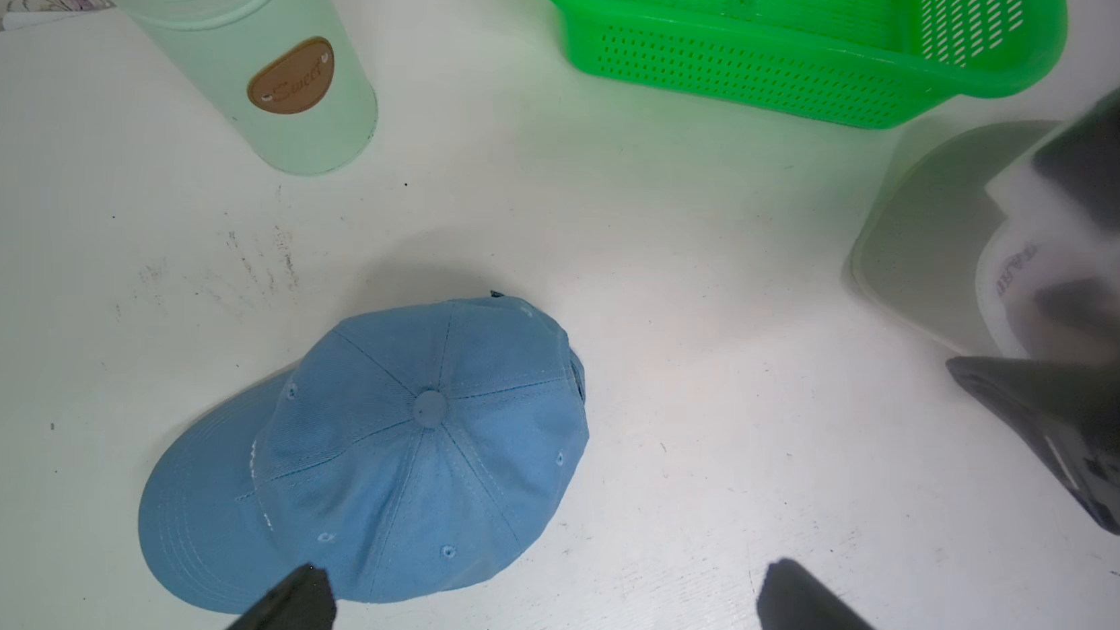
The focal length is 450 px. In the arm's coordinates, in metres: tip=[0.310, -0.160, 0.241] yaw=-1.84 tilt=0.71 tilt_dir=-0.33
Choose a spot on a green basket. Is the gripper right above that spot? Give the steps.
Green basket: at (751, 69)
Where the gripper would land: (535, 501)
Offset right in the picture ≈ 0.163 m
Offset up in the picture ≈ 0.285 m
Picture right, in the arm's axes = (cos(yaw), sin(yaw)) = (cos(-1.84), sin(-1.84)) = (-0.266, -0.964)
Picture up, in the arm's axes = (-sin(yaw), cos(yaw)) = (0.964, -0.266)
Move = offset right × picture right + offset up × picture up = 0.163 × (-0.266, -0.964) + 0.285 × (0.964, -0.266) = (0.231, -0.233) m
Goal = tip + move = (0.310, -0.160) + (0.231, -0.233) = (0.541, -0.393) m
Distance to move = √(0.231² + (-0.233)²) = 0.328 m
Lined up (within 0.02 m)? 0.328 ≥ 0.02, so no
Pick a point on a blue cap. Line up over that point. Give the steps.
Blue cap: at (416, 461)
Where the gripper would land: (535, 501)
Offset right in the picture ≈ -0.056 m
Offset up in the picture ≈ 0.021 m
Picture right, in the arm's axes = (cos(yaw), sin(yaw)) = (cos(-1.84), sin(-1.84)) = (-0.266, -0.964)
Picture up, in the arm's axes = (-sin(yaw), cos(yaw)) = (0.964, -0.266)
Move = offset right × picture right + offset up × picture up = -0.056 × (-0.266, -0.964) + 0.021 × (0.964, -0.266) = (0.035, 0.048) m
Goal = tip + move = (0.310, -0.160) + (0.035, 0.048) = (0.345, -0.112) m
Distance to move = √(0.035² + 0.048²) = 0.059 m
Lined up before moving (within 0.02 m)? 0.059 ≥ 0.02, so no
